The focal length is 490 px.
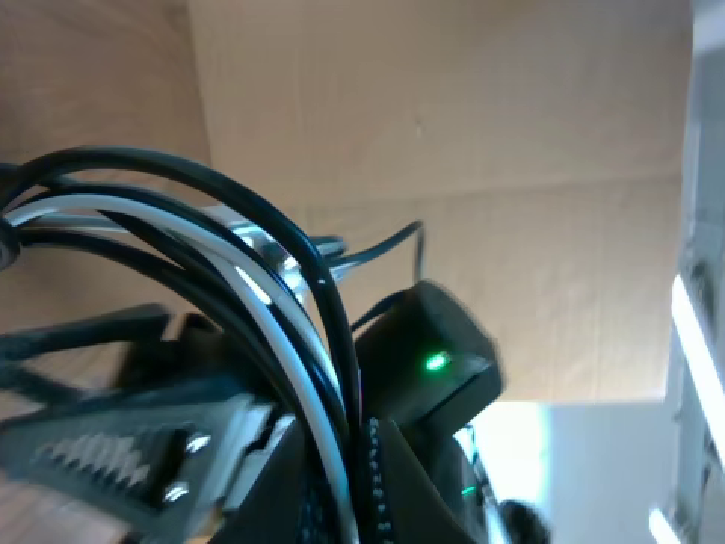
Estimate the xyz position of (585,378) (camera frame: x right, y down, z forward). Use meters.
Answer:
(0.400, 0.192, 0.893)

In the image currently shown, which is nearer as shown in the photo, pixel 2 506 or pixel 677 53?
pixel 2 506

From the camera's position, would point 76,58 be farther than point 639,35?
No

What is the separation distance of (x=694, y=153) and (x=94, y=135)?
3.282m

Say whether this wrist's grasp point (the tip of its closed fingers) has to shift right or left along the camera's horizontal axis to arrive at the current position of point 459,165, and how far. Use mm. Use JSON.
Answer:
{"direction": "right", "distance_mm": 165}

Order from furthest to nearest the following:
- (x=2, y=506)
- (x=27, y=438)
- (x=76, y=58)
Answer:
(x=76, y=58) > (x=2, y=506) > (x=27, y=438)

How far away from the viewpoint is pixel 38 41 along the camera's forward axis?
1.575 ft

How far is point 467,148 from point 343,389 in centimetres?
78.2

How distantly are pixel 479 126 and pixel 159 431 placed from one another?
74.1 cm

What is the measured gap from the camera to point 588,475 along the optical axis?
3267 millimetres

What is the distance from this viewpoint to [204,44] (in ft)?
2.669

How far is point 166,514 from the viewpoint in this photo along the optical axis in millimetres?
177

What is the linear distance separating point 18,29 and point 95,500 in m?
0.487

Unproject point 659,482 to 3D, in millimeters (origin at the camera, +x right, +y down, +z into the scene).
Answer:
(1929, 1371, 3227)

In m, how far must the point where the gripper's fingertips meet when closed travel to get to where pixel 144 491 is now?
0.120

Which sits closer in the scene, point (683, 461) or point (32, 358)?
point (32, 358)

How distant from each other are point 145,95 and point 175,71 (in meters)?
0.115

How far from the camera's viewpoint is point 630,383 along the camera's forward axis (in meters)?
0.886

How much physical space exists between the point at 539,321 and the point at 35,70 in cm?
80.8

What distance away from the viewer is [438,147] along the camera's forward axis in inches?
32.21

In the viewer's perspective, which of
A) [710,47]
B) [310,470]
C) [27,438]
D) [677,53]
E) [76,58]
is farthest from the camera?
[710,47]

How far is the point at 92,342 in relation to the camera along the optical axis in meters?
0.213

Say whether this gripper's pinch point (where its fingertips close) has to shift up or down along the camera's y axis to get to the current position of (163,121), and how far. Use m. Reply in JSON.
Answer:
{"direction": "up", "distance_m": 0.255}

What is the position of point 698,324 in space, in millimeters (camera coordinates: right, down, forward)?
(1947, 302, 2887)

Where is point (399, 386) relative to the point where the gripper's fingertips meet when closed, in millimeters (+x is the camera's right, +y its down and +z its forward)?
(22, 22, 146)

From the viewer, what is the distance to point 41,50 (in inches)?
19.05

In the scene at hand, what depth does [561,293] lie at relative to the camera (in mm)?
860
